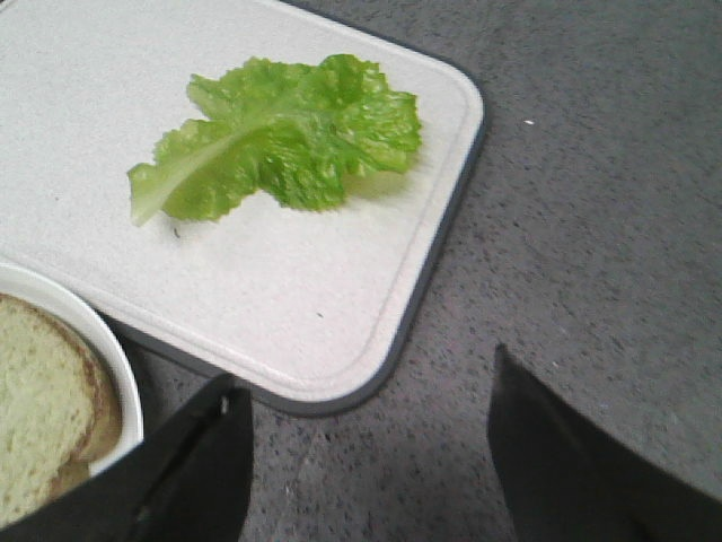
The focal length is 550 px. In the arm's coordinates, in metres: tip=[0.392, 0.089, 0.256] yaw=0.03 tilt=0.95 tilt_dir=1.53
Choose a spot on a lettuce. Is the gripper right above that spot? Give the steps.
Lettuce: pixel (282, 136)
Going straight down, the gripper lands at: (340, 518)
Error right in the image ≈ -0.034 m
Error up in the image ≈ 0.181 m
Image right, in the arm's axes = (cos(yaw), sin(yaw)) = (cos(0.03), sin(0.03)) = (1.000, 0.030)
Image up, in the arm's axes = (-sin(yaw), cos(yaw)) = (-0.030, 1.000)
Move = error right * image right + error up * image up = -0.034 * (1.000, 0.030) + 0.181 * (-0.030, 1.000) = (-0.039, 0.180) m
Goal = tip + move = (0.392, 0.089) + (-0.039, 0.180) = (0.353, 0.269) m
Distance to move = sqrt((-0.039)^2 + 0.180^2) = 0.184 m
Lined up (within 0.02 m)? 0.184 >= 0.02, so no
